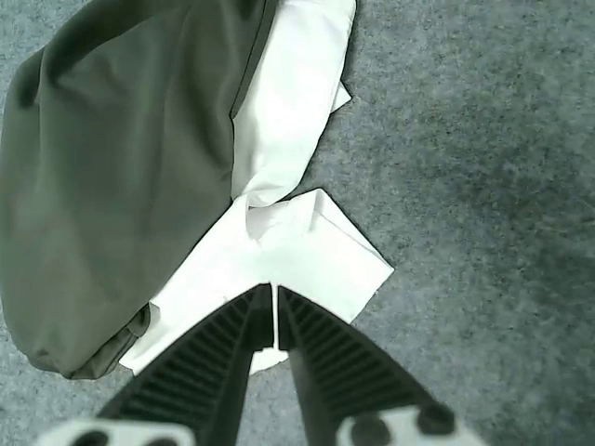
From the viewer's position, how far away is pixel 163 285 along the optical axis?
0.811ft

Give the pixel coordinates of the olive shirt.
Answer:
(112, 167)

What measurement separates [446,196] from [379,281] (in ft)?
0.216

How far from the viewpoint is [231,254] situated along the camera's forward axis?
0.237m

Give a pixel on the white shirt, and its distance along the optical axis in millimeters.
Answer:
(289,252), 252 millimeters

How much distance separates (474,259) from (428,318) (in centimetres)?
4.5

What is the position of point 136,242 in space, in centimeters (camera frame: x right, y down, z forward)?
(-9.0, 1.1, 23.6)

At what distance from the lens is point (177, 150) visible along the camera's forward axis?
0.235 metres

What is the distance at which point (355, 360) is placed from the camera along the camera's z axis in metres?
0.096

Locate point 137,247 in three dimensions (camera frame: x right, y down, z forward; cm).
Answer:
(-8.9, 1.3, 23.7)

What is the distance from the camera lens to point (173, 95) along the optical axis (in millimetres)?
234

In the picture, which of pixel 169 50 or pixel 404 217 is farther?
pixel 404 217

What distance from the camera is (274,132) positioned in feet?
0.836

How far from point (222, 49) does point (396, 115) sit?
0.365 ft

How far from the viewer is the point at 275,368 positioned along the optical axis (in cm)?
27.1

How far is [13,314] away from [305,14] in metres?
0.258

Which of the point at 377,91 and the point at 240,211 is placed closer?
the point at 240,211

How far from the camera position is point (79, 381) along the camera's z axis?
29.4 cm
